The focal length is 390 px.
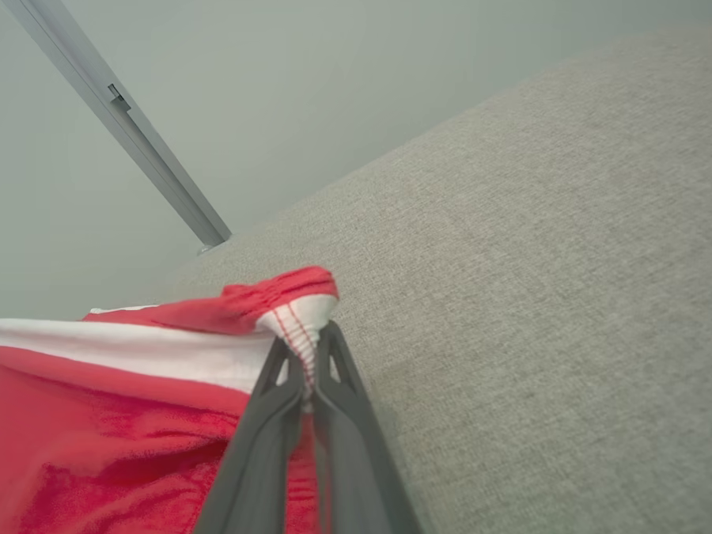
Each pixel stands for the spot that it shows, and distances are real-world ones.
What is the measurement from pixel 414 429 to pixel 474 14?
1.920 ft

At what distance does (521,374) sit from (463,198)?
4.43 inches

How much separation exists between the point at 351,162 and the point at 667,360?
54.7 centimetres

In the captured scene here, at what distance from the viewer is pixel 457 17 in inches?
21.60

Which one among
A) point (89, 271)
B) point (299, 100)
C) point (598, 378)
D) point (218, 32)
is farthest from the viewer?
point (89, 271)

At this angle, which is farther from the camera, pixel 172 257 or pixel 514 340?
pixel 172 257

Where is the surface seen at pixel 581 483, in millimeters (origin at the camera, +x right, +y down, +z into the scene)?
(57, 55, 102)

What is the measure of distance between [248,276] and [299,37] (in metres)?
0.402

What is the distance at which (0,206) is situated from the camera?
537 mm

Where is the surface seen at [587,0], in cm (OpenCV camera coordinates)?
(30.4, -35.3, 57.2)

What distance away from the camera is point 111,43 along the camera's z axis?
1.526 feet

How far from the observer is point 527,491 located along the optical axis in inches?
4.07

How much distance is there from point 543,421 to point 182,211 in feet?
2.041

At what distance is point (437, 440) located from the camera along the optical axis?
121 mm

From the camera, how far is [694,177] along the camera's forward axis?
0.169 m

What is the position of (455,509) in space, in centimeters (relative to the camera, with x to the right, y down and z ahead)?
(2.7, 6.6, 10.5)

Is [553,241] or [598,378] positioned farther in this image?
[553,241]

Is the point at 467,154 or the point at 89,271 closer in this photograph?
the point at 467,154

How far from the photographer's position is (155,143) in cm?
54.2

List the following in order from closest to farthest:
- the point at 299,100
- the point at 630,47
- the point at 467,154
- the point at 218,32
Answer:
1. the point at 467,154
2. the point at 630,47
3. the point at 218,32
4. the point at 299,100

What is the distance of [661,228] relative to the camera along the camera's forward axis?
15.5cm

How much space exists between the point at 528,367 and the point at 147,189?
613mm

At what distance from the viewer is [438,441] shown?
12.0 cm
